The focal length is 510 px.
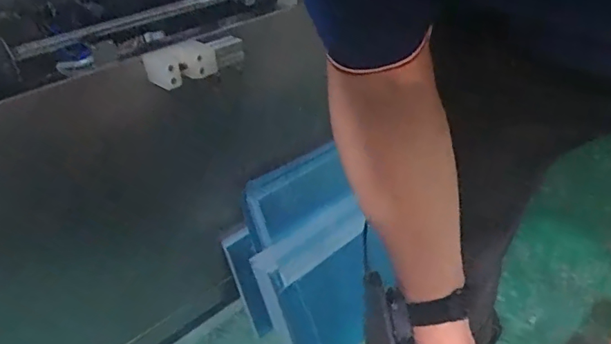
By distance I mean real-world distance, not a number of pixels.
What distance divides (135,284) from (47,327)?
0.520 ft

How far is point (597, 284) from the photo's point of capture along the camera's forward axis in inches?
43.95

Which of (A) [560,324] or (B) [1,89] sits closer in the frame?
(B) [1,89]

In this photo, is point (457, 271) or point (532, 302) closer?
point (457, 271)

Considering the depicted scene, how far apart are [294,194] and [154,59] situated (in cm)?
42.0

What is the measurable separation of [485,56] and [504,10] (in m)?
0.045

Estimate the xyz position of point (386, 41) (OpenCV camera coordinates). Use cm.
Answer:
(7.1, -11.5, 45.2)

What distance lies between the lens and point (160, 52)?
0.726 meters

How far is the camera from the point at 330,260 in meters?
0.981

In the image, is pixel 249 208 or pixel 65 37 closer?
pixel 65 37

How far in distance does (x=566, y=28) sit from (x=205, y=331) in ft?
2.925

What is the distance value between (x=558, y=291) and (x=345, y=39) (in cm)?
92.9

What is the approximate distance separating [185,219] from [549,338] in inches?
30.26

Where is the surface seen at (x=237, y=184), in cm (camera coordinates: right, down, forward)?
(-14.5, 2.6, 109.5)

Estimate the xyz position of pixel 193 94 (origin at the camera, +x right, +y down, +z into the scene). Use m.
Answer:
(-0.164, -0.113, 0.752)

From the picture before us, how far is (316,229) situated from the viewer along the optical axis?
1010 mm

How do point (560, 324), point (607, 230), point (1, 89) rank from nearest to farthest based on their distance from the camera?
point (1, 89)
point (560, 324)
point (607, 230)

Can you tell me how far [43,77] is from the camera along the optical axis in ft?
2.302

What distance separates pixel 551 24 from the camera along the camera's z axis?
488 millimetres

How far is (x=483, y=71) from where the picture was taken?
1.612 feet

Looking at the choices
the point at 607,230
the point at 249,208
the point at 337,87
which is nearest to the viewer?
the point at 337,87

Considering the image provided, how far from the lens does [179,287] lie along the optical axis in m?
1.017

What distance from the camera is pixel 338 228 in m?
1.006
